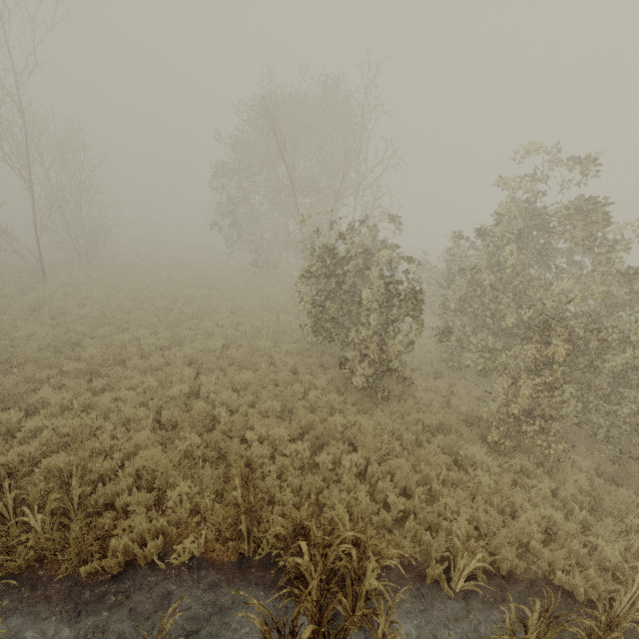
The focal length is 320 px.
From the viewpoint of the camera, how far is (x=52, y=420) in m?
7.17

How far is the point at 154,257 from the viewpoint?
29250 millimetres

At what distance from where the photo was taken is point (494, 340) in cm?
893

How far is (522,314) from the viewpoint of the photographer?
696cm

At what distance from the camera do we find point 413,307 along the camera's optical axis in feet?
25.6

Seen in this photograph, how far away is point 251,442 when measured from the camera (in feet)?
24.7

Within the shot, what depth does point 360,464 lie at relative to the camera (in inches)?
281

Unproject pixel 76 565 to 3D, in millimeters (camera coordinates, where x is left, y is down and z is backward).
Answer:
(3701, 3746, -4863)

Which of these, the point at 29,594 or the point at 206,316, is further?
the point at 206,316

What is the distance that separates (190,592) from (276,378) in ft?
19.8

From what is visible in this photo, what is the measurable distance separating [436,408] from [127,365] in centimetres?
981

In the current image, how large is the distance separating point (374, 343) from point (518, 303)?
424 cm

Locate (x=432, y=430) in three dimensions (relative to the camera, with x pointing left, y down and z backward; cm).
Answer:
(-300, 295, -846)

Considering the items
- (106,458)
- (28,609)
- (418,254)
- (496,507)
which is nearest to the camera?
(28,609)

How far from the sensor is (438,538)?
5.36m

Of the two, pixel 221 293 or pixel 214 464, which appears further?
pixel 221 293

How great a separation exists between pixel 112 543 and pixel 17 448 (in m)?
3.08

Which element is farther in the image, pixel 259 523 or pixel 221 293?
pixel 221 293

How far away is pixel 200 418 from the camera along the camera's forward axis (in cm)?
745

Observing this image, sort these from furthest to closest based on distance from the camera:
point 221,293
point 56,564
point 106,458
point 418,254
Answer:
point 418,254 > point 221,293 > point 106,458 > point 56,564

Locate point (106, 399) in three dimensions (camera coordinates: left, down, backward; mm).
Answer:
(5447, 2054, -8164)

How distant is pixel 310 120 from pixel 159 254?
62.0 feet
